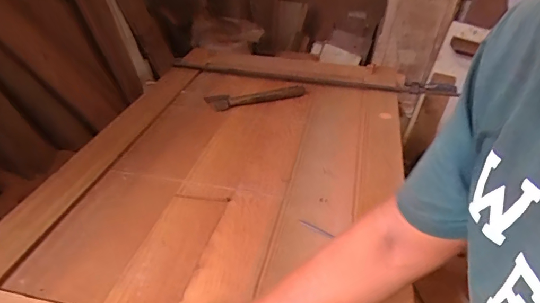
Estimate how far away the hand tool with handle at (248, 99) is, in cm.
125.7
